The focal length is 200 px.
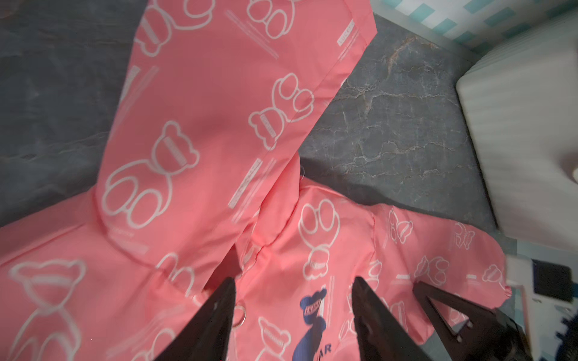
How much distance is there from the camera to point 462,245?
1.101 feet

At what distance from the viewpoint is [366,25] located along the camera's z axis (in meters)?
0.202

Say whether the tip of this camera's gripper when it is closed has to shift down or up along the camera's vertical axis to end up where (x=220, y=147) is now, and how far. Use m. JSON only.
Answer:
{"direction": "up", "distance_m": 0.071}

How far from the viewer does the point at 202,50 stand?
6.11 inches

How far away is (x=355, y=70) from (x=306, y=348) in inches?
11.18

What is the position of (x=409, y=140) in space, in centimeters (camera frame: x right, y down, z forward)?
(16.9, -4.6, 28.8)

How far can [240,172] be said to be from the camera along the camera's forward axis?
162 mm

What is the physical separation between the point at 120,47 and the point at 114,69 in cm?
1.6

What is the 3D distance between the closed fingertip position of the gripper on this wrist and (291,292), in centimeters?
10.1

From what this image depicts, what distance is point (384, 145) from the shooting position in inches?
10.50

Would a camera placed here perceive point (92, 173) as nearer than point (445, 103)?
Yes

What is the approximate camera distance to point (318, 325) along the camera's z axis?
19.6 cm

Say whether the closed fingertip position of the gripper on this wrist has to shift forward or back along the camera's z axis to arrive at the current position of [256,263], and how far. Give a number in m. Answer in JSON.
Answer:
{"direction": "forward", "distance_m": 0.077}

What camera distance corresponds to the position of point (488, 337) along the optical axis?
0.223 m

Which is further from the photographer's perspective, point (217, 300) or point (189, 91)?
point (189, 91)

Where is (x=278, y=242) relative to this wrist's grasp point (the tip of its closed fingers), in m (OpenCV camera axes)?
(-0.011, 0.005, 0.083)

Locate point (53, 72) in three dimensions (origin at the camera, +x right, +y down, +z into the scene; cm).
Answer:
(-15.9, -6.5, 13.5)

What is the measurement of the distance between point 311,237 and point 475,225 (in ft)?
1.210

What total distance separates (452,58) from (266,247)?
1.328 feet

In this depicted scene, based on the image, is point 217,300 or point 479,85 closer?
point 217,300

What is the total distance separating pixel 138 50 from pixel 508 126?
471mm

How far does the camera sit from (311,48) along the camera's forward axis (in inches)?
7.40

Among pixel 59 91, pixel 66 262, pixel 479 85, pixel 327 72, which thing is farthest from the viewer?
pixel 479 85

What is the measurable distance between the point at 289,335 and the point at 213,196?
0.137m

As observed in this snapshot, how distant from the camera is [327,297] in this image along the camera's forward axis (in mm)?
199

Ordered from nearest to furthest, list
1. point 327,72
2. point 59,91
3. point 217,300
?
point 217,300, point 59,91, point 327,72

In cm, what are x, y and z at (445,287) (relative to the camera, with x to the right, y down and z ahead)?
(23.7, 16.1, 30.9)
